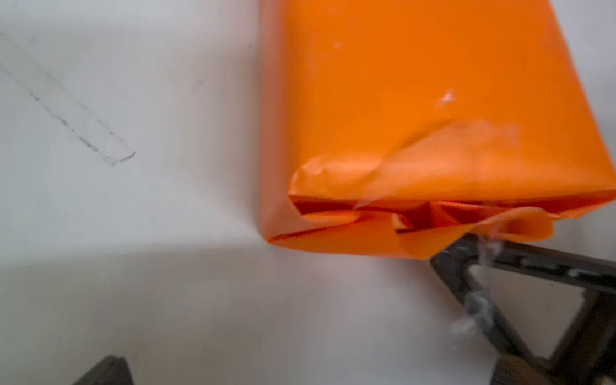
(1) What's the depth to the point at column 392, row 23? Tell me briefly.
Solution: Approximately 142 mm.
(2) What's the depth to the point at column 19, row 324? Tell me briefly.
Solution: Approximately 148 mm.
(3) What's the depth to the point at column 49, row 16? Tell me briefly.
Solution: Approximately 189 mm.
